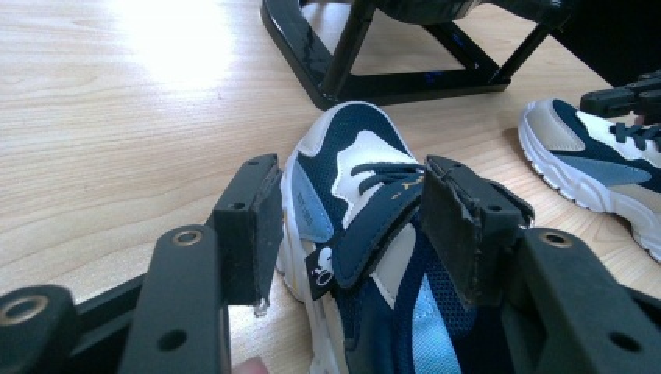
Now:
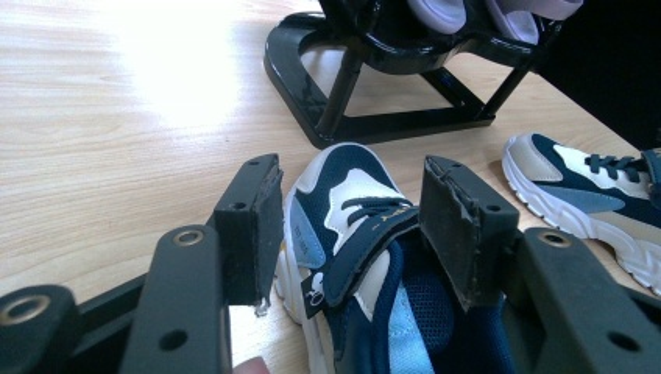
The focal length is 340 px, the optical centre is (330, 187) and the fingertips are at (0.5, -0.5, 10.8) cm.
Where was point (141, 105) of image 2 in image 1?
[121, 55]
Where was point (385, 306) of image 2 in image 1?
[412, 291]
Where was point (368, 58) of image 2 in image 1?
[382, 4]
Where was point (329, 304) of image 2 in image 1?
[340, 285]
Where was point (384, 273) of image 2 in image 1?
[409, 251]
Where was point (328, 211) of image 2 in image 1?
[335, 177]
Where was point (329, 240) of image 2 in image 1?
[338, 210]
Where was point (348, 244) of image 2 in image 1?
[361, 215]
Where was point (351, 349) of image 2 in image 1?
[367, 340]
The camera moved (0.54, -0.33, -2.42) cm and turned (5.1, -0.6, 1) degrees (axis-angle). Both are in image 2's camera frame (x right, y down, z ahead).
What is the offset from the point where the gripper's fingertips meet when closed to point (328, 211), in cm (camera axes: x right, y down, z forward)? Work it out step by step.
In image 1: (335, 177)
Lens distortion: small
Corrected for the turn = (335, 177) rotated by (-5.1, 0.6, -1) degrees = (339, 207)
Parallax in x = 339 − 328 = 11 px
Pixels from centre = 339 − 330 = 9 px
Depth = (focal length × move right − pixels from centre × move ahead) / parallax = (340 × 0.54 − 9 × (-2.42)) / 11 = (183.6 − (-21.78)) / 11 = 205.38 / 11 = 18.7 cm
Right of the camera = (x − centre x) × depth / focal length = (328 − 330) × 18.7 / 340 = -0.1 cm
Down from the camera = (y − centre y) × depth / focal length = (211 − 187) × 18.7 / 340 = 1.3 cm
From the fingertips = (right, down, depth) − fingertips = (-0.1, 1.3, 18.7) − (0.5, -0.5, 10.8) = (-0.6, 1.8, 7.9) cm
Between the fingers? no
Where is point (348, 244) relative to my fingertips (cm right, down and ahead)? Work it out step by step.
In image 1: (361, 215)
Lens distortion: small
Corrected for the turn = (361, 215) rotated by (-5.1, 0.6, -1) degrees = (366, 245)
Parallax in x = 366 − 348 = 18 px
Pixels from centre = 366 − 330 = 36 px
Depth = (focal length × move right − pixels from centre × move ahead) / parallax = (340 × 0.54 − 36 × (-2.42)) / 18 = (183.6 − (-87.12)) / 18 = 270.72 / 18 = 15.0 cm
Right of the camera = (x − centre x) × depth / focal length = (348 − 330) × 15.0 / 340 = 0.8 cm
Down from the camera = (y − centre y) × depth / focal length = (244 − 187) × 15.0 / 340 = 2.5 cm
From the fingertips = (right, down, depth) − fingertips = (0.8, 2.5, 15.0) − (0.5, -0.5, 10.8) = (0.3, 3.0, 4.2) cm
Between the fingers? no
